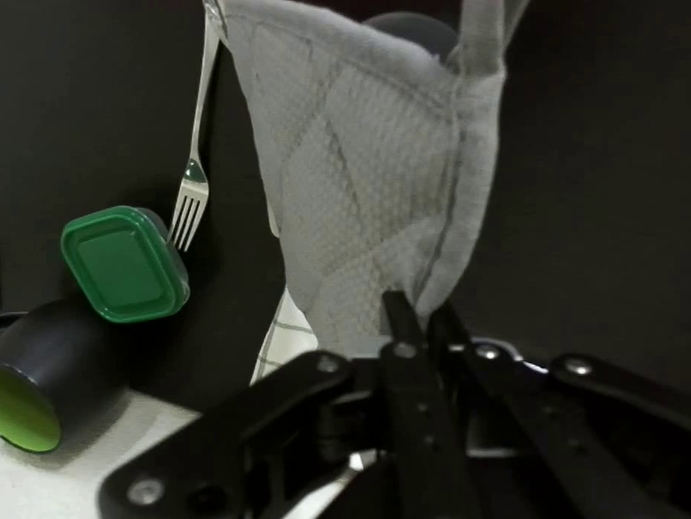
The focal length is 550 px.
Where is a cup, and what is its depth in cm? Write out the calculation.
Location: (48, 372)
Edge pixels: (30, 311), (66, 439)
Size in the image = sqrt((66 - 30)^2 + (439 - 311)^2) = 133 px
Physical size ≈ 10.5 cm
Depth = focal length * physical size / size in the image = 550 * 10.5 / 133 = 43.4 cm
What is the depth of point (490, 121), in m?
0.135
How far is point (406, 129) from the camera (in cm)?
15.2
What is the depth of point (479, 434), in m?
0.118
